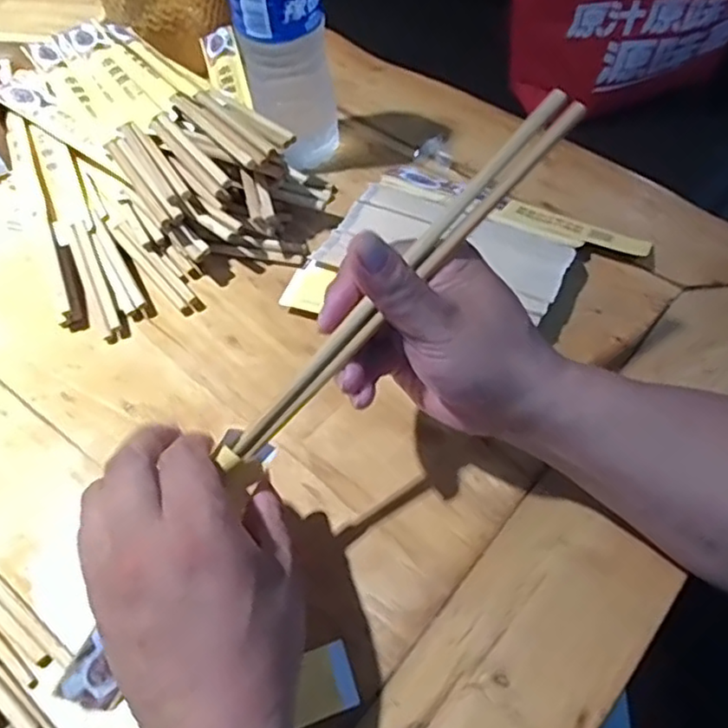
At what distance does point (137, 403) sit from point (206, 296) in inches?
3.52

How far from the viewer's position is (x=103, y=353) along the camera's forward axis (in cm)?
44.9

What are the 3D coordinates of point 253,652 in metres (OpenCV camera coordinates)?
(-0.042, 0.111, 0.262)

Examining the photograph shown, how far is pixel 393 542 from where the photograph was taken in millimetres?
368

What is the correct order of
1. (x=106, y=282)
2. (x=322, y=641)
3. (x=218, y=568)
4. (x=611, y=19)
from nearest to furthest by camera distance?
(x=218, y=568)
(x=322, y=641)
(x=106, y=282)
(x=611, y=19)

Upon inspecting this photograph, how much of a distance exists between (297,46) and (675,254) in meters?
0.303

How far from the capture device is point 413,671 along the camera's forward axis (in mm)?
333

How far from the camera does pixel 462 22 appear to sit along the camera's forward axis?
1459 mm

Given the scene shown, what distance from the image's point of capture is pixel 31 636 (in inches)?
13.86

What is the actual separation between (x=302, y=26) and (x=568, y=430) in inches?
12.18

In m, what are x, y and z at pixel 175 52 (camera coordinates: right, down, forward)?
(-0.163, -0.269, 0.565)

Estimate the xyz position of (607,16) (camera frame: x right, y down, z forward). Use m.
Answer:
(0.319, -0.455, 0.841)

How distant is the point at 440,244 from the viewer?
12.15 inches

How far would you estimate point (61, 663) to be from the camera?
345 millimetres

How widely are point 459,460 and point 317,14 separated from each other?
30.2 centimetres

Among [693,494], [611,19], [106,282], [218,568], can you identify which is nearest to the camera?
[218,568]

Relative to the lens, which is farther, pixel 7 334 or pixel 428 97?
pixel 428 97

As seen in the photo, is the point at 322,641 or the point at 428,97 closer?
the point at 322,641

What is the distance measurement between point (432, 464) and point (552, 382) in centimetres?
11.0

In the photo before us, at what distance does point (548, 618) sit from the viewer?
13.55 inches

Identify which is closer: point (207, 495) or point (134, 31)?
point (207, 495)

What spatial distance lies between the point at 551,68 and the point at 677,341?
66.1cm

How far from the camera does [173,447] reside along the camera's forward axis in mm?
292
